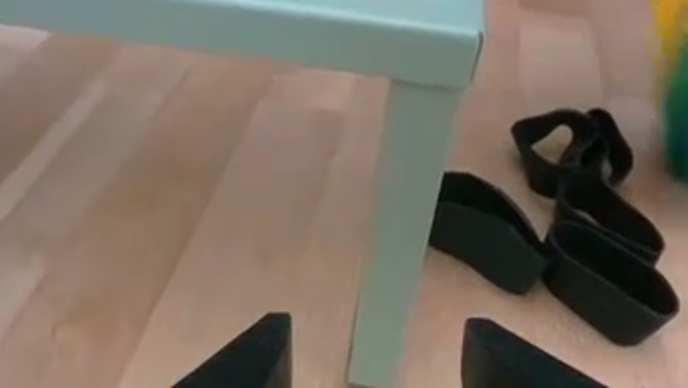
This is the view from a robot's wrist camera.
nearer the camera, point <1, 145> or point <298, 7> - point <298, 7>
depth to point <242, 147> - 14 inches
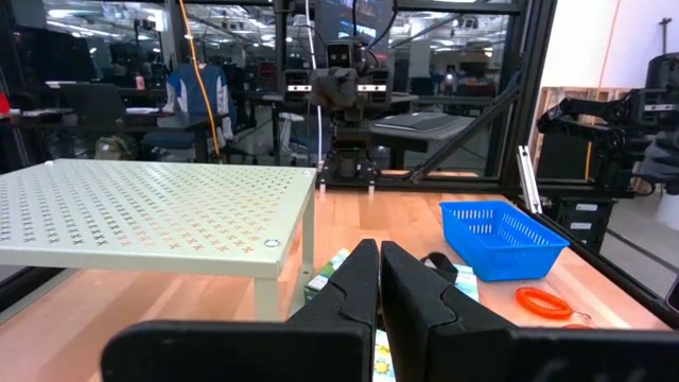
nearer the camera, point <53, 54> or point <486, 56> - point <53, 54>
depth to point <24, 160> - 80 inches
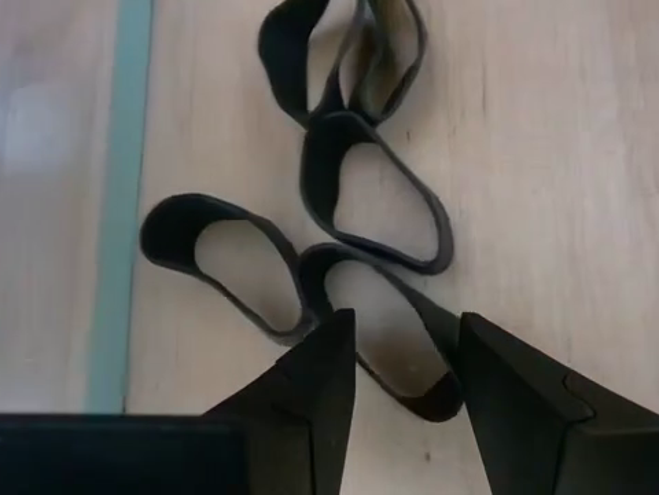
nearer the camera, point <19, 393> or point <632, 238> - point <632, 238>
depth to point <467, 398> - 4 inches
